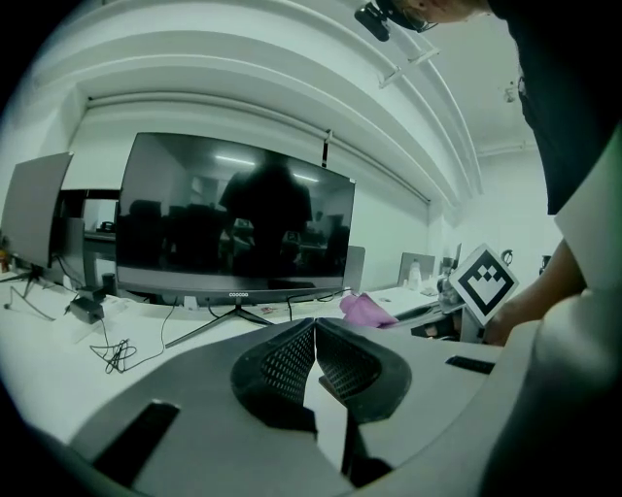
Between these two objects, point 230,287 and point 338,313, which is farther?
point 338,313

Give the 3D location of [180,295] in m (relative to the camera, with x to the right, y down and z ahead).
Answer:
(-0.294, 0.108, 0.252)

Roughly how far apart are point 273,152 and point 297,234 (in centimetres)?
21.1

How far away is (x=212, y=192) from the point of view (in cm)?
26.3

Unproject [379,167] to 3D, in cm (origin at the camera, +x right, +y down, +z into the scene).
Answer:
(57.9, -69.5, 111.8)

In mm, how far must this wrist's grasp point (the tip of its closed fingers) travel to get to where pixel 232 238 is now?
270

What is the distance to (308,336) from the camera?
3.64 inches

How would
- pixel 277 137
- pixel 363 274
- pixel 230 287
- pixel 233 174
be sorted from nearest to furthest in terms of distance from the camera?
pixel 233 174
pixel 230 287
pixel 277 137
pixel 363 274

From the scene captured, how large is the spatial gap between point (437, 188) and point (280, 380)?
2239 millimetres

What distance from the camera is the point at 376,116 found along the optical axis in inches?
31.78

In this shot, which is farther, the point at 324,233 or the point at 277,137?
the point at 277,137

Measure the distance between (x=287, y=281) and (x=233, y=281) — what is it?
0.429 ft

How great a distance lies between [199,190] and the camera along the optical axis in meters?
0.250

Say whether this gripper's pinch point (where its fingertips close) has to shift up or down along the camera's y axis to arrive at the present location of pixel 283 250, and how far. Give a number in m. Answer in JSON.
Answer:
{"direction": "up", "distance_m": 0.044}

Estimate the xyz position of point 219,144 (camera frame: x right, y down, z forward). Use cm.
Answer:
(-20.6, -22.8, 25.1)

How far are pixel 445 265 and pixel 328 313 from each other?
2.090 meters

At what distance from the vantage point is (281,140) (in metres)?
0.728

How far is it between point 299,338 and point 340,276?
37.9cm

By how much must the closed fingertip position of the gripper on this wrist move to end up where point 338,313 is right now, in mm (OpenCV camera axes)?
(87, 187, 394)

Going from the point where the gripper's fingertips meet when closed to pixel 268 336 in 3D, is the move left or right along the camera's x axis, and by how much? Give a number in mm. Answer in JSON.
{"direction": "left", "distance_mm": 34}

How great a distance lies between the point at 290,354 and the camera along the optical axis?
0.073m

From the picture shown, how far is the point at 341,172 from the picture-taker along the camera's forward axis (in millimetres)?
949

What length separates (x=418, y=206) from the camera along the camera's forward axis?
5.075 feet

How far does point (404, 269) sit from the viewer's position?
2.961 ft

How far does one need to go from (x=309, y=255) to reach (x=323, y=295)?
28.8cm

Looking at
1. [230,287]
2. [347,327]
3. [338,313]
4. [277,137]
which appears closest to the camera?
[347,327]

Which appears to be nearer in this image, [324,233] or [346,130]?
[324,233]
